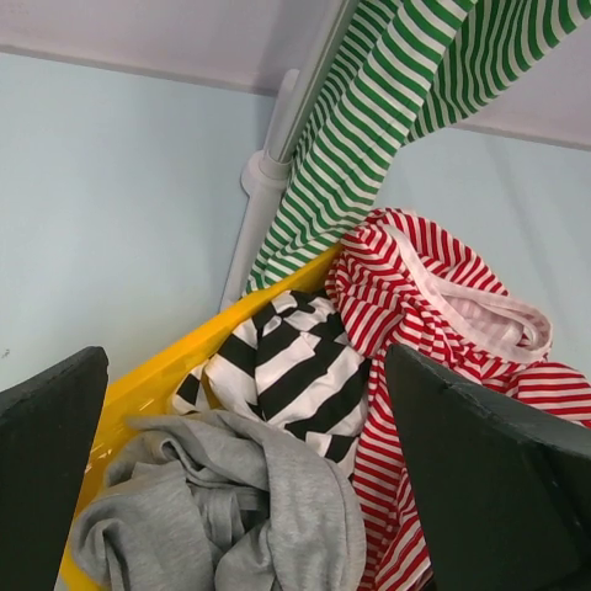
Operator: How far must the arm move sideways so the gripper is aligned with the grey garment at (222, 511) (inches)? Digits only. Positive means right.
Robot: -0.7
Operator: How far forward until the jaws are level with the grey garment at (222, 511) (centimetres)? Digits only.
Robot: 1.3
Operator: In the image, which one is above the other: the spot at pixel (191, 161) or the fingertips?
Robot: the spot at pixel (191, 161)
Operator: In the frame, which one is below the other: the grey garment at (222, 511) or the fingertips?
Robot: the grey garment at (222, 511)
